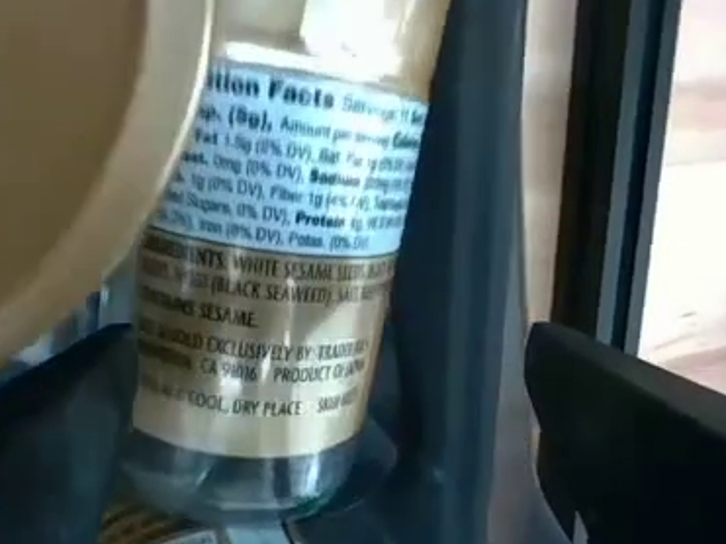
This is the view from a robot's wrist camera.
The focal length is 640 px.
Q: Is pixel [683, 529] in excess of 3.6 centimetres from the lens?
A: yes
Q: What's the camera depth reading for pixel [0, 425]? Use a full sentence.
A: Seen from the camera, pixel [0, 425] lies at a depth of 6.7 centimetres.
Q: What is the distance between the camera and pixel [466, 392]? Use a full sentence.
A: From the lens, pixel [466, 392] is about 20.6 centimetres away.
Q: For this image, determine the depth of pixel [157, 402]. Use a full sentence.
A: The distance from the camera to pixel [157, 402] is 10.8 centimetres.
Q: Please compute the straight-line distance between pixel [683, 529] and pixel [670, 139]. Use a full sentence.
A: The segment joining pixel [683, 529] and pixel [670, 139] has a length of 18.8 centimetres.
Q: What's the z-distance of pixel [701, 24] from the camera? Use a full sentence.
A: The camera is separated from pixel [701, 24] by 23.0 centimetres.
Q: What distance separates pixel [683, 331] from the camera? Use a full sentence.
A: Pixel [683, 331] has a depth from the camera of 25.7 centimetres.
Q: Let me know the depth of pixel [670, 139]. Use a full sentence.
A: The photo places pixel [670, 139] at a depth of 23.6 centimetres.
